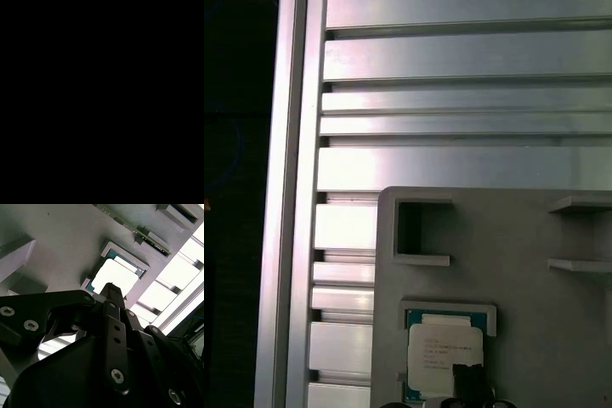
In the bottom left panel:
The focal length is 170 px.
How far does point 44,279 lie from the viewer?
20.3 centimetres

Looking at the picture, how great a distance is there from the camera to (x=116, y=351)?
7.7 centimetres

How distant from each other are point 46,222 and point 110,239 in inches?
2.72

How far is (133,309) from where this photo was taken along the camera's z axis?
0.780 ft

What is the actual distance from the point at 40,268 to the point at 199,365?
3.746 ft

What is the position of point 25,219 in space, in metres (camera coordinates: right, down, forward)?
(-0.079, -0.088, 0.169)

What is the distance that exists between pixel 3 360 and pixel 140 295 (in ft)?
0.586

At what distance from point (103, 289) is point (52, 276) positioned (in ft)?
0.249

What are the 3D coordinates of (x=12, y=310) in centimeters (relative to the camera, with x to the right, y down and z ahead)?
(-4.1, 0.2, 7.6)

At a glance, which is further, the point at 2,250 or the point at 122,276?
the point at 122,276

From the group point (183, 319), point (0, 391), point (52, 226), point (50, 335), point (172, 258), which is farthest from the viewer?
point (0, 391)

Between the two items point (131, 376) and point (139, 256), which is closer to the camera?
point (131, 376)

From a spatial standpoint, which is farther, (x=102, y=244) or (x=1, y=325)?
(x=102, y=244)

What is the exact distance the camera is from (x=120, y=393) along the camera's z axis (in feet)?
0.196

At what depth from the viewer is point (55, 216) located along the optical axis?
168 mm

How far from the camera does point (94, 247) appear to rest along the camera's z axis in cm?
18.5

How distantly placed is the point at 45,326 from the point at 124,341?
0.131 ft

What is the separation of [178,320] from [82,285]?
15.1 cm

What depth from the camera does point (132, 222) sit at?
17.3 centimetres

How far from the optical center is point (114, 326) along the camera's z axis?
96 mm

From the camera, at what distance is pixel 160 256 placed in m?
0.171

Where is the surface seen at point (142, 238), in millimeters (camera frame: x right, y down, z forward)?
(41, -67, 169)

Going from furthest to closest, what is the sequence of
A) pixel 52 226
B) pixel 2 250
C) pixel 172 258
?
pixel 172 258, pixel 52 226, pixel 2 250
